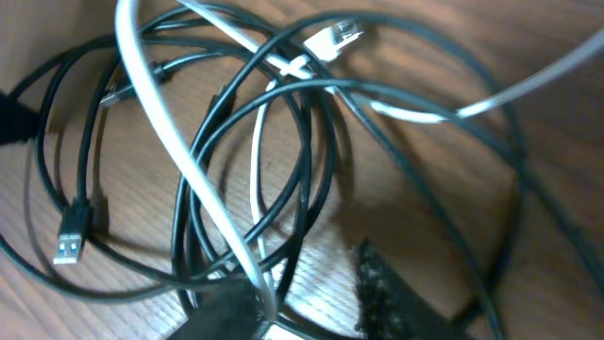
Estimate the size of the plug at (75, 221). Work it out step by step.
Actual size ≈ 3.5 cm
Edges: (67, 262), (80, 199)
Apparent size = √((80 - 67)² + (262 - 199)²) = 64 px
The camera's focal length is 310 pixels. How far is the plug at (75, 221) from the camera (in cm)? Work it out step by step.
Depth = focal length × actual size / apparent size = 310 × 3.5 / 64 = 17.0 cm
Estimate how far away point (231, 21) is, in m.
0.17
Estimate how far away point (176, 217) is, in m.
0.15
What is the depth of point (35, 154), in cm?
18.9
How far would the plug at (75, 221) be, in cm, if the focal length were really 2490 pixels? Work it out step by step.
Depth = focal length × actual size / apparent size = 2490 × 3.5 / 64 = 136.2 cm
